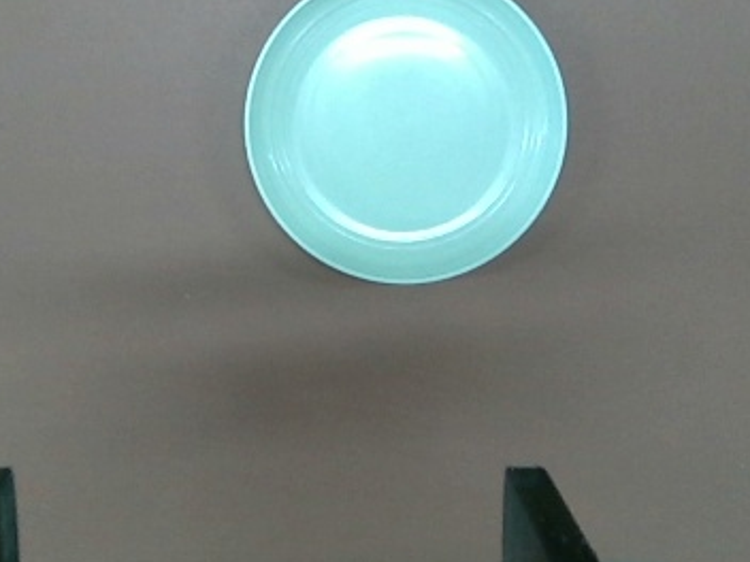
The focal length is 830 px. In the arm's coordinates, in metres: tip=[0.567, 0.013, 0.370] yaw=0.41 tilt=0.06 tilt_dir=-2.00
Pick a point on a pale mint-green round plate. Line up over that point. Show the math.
Pale mint-green round plate: pixel (403, 101)
Spot straight below the gripper: (325, 194)
Error right in the image ≈ 0.051 m
Error up in the image ≈ 0.060 m
Image right, in the arm's axes = (cos(yaw), sin(yaw)) = (cos(0.41), sin(0.41)) = (0.917, 0.399)
Image up, in the arm's axes = (-sin(yaw), cos(yaw)) = (-0.399, 0.917)
Move = error right * image right + error up * image up = 0.051 * (0.917, 0.399) + 0.060 * (-0.399, 0.917) = (0.023, 0.075) m
Goal = tip + move = (0.567, 0.013) + (0.023, 0.075) = (0.590, 0.088) m
Length of the move = sqrt(0.023^2 + 0.075^2) = 0.078 m
Lined up before moving (within 0.02 m)? 0.078 >= 0.02, so no
